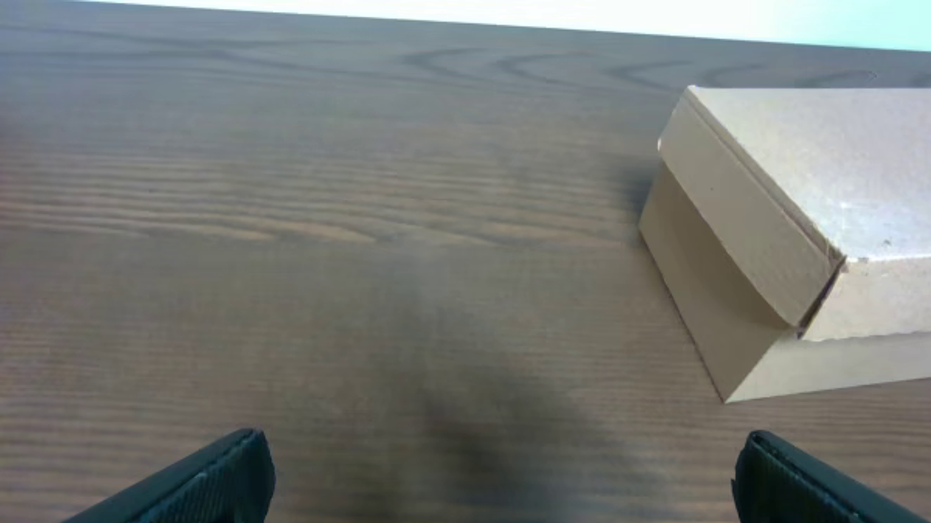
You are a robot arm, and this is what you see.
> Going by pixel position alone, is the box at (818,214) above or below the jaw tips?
above
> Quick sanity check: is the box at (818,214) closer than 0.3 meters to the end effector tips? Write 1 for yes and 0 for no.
1
